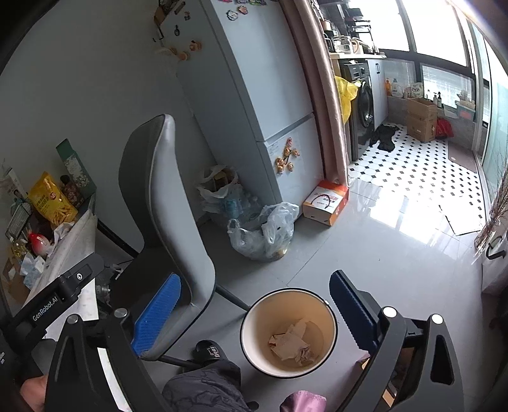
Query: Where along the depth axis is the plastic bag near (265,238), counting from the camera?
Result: 951 mm
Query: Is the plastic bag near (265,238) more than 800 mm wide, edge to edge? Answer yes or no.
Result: no
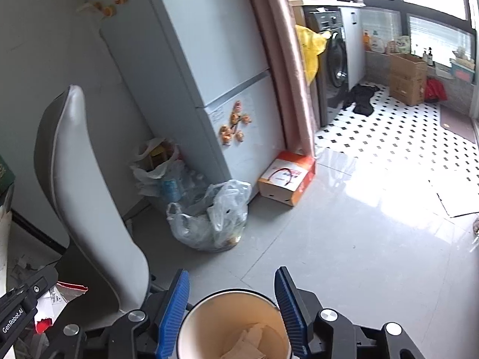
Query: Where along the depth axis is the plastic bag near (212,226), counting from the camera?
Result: 949 mm
